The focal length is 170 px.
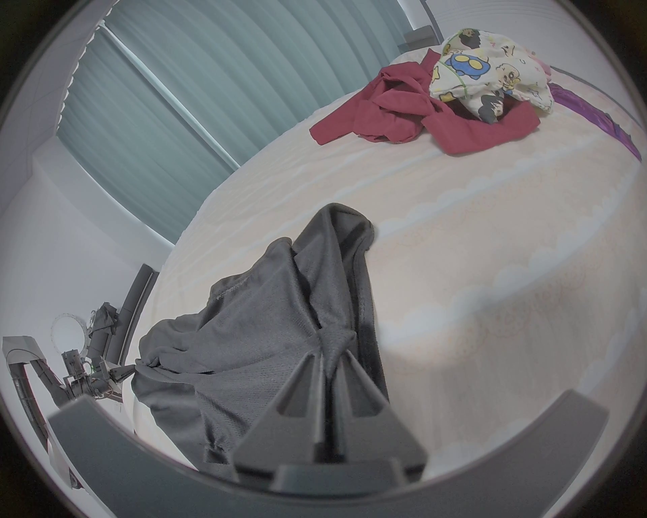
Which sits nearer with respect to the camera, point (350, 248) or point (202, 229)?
point (350, 248)

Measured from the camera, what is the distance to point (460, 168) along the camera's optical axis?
0.407ft

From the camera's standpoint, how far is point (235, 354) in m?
0.119

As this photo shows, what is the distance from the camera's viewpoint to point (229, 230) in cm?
35.0

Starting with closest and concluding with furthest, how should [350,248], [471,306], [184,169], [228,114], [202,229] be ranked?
[471,306]
[350,248]
[202,229]
[228,114]
[184,169]

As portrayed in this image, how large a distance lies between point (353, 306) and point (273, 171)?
442 millimetres

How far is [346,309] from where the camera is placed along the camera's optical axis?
0.322 ft

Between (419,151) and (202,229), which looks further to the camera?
(202,229)

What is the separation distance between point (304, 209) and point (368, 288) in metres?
0.147

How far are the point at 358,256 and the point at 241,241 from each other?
0.733 feet

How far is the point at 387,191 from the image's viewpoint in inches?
6.26

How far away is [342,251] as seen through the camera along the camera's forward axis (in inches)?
4.80

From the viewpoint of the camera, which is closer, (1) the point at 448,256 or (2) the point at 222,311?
(1) the point at 448,256

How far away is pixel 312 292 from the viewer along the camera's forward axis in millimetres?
114

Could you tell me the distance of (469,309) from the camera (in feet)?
0.249

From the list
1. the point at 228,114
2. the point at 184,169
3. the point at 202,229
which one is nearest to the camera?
the point at 202,229

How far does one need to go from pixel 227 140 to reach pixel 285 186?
1.416 meters

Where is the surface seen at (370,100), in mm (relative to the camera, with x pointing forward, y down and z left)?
(209, -248, -73)

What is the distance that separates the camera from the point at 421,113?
5.91 inches

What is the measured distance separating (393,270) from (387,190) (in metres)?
0.089

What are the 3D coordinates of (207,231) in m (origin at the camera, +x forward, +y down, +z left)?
(0.485, -0.086, 0.365)

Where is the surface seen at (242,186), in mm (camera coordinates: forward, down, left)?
(564, -258, 291)
